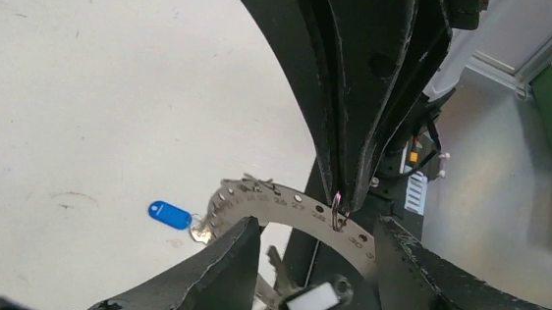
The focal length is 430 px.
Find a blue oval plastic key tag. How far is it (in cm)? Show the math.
Pixel: (166, 213)
Edge pixels: (149, 206), (189, 223)
Apparent size = √((189 − 149)² + (223 − 206)²) = 43 px
Real size ≈ 4.8 cm
Depth = focal length × real size / apparent size = 430 × 4.8 / 43 = 48.0 cm
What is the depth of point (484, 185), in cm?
66.0
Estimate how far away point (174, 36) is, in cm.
60.1
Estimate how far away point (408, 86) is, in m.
0.16
